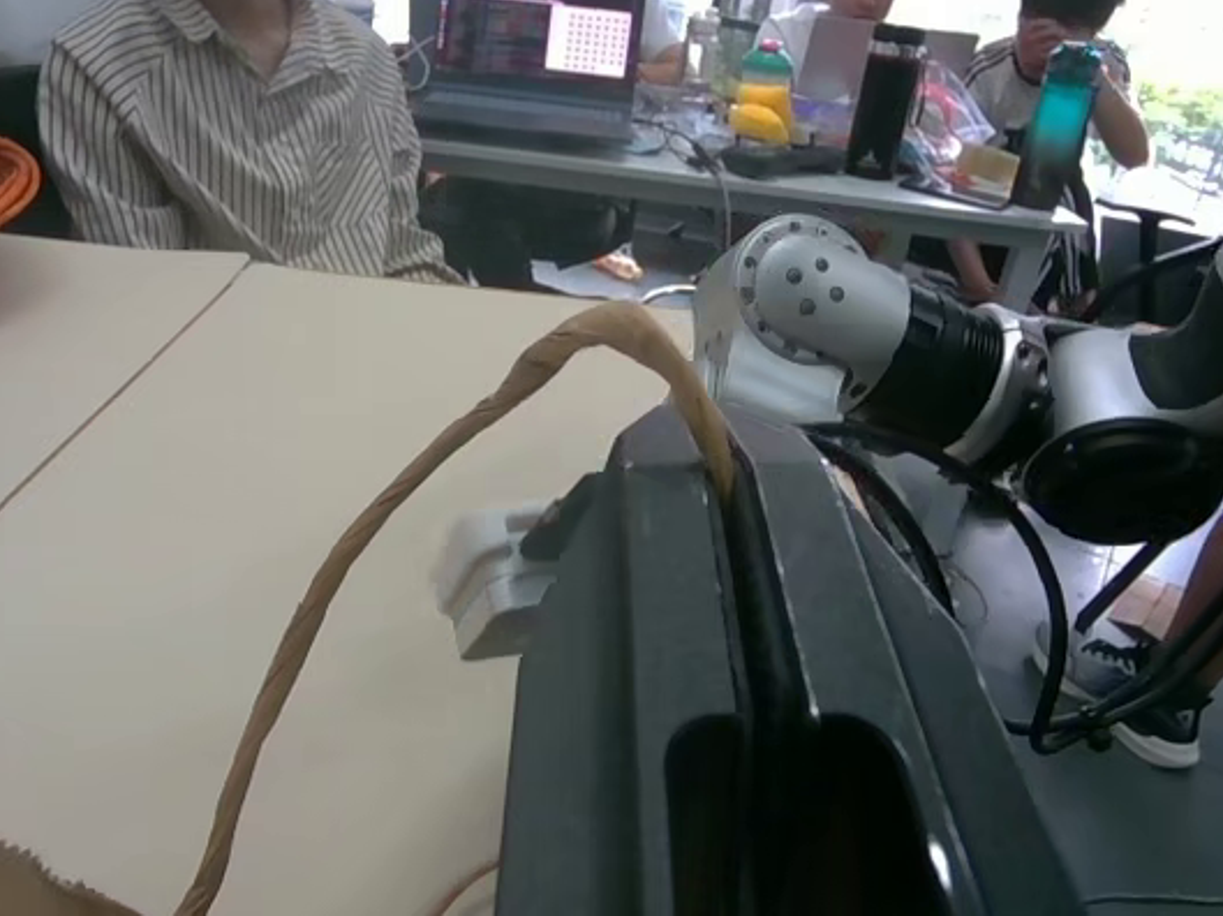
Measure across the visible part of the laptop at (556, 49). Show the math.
Real size ≈ 29.1 cm
Edges: (437, 38), (637, 58)
Size in pixels = √((637 − 437)² + (58 − 38)²) = 201 px
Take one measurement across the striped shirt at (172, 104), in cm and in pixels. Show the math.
Real size ≈ 36.9 cm
Edges: (40, 88), (414, 134)
Size in pixels = √((414 − 40)² + (134 − 88)²) = 377 px
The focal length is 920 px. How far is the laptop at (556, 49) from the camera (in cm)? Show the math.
Depth = focal length × real size / size in pixels = 920 × 29.1 / 201 = 133.2 cm
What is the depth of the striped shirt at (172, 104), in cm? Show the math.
Depth = focal length × real size / size in pixels = 920 × 36.9 / 377 = 90.0 cm
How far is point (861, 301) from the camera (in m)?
0.334
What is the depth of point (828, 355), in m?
0.339
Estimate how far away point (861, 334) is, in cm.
33.4
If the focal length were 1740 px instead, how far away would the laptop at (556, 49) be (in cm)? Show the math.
Depth = focal length × real size / size in pixels = 1740 × 29.1 / 201 = 251.9 cm
